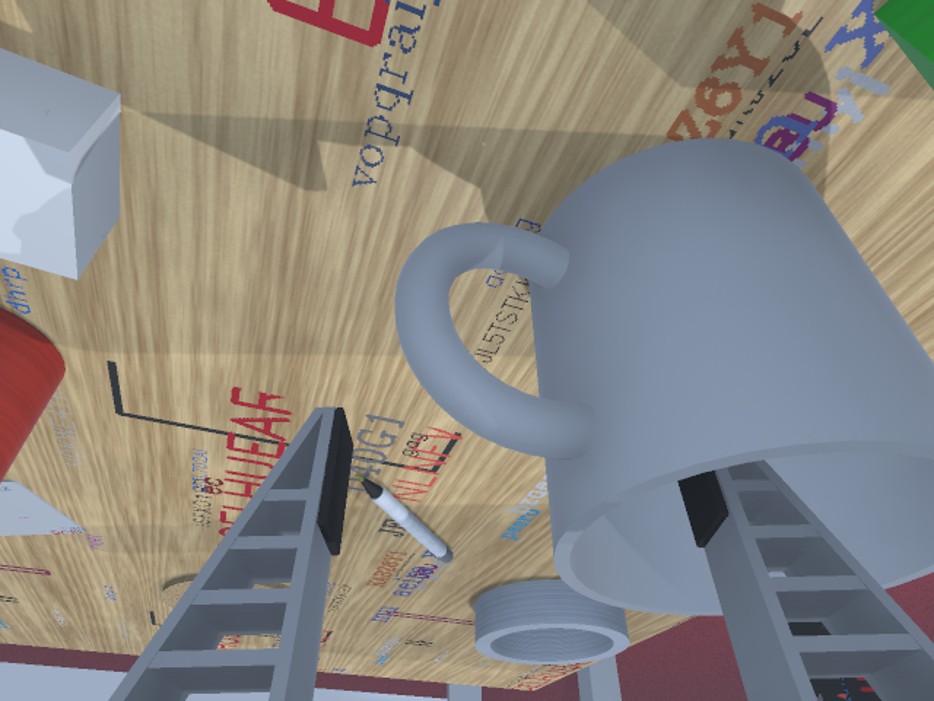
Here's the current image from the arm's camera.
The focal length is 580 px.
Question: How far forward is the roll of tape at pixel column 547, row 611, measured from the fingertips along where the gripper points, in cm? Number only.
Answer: 4.3

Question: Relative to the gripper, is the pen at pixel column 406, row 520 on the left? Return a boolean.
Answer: True

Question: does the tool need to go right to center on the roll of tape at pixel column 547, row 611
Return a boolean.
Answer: True

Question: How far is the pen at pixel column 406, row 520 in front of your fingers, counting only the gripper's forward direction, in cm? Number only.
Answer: 5.5

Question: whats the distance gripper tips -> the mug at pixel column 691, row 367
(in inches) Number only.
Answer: 1.4

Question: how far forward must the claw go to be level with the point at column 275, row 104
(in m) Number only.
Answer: 0.058

